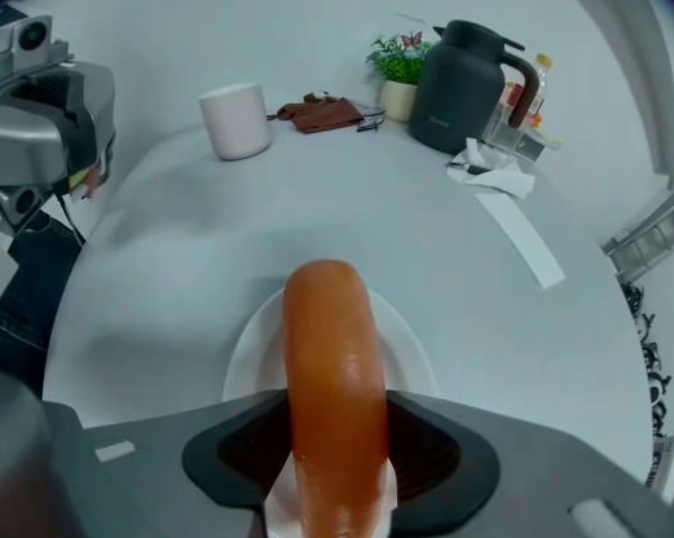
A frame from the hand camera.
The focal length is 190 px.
### How far is the small white plate located at (245, 353) from me, looking through this camera in mm? Digits only.
117

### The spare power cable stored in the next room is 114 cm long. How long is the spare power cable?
114 cm

### the depth at the spot at pixel (424, 201) in mm? Digits only.
200

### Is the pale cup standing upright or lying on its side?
The pale cup is standing upright.

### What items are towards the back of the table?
A pale cup, a brown cloth, a potted plant, a dark jug, a bottle and some crumpled white paper.

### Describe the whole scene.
A gripper holds an orange sausage above a white plate on a pale table. Further back are a cup, a brown cloth, a potted plant, a dark jug and some white paper. Part of another grey mechanical device is visible on the left.

